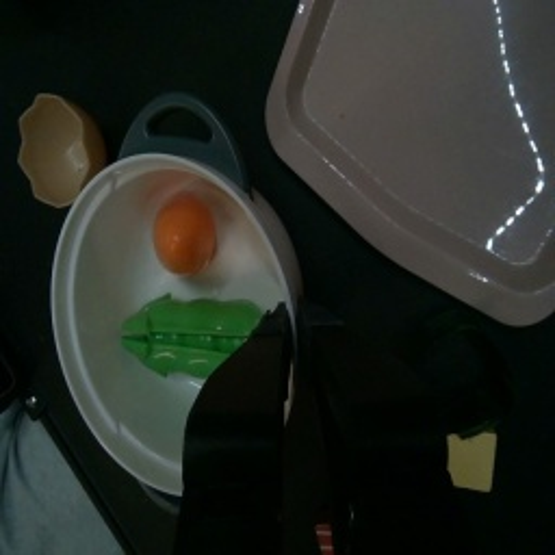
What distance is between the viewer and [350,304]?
0.552 ft

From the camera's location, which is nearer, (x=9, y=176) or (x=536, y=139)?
(x=536, y=139)

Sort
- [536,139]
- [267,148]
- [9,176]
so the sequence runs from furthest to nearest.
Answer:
1. [9,176]
2. [267,148]
3. [536,139]

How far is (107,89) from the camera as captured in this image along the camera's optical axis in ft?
0.615

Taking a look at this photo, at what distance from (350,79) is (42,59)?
17.9 centimetres

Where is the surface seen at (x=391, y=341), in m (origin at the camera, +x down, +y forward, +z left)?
(0.024, 0.166, -0.055)

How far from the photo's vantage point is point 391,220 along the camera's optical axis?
0.487ft

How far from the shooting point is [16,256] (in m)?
0.232

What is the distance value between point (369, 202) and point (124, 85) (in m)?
0.139

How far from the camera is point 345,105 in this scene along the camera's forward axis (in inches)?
5.92

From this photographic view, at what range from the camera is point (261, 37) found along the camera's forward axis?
0.527 feet

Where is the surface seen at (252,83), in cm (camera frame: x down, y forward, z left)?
(-7.0, 16.5, 1.3)

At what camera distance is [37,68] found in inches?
7.81

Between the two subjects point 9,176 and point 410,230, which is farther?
point 9,176

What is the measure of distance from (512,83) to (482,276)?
0.191 feet

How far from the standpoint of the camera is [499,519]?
16.7 cm

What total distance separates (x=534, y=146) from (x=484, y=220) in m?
0.027

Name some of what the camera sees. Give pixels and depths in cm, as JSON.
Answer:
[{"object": "plate", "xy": [423, 152], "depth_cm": 14.5}]
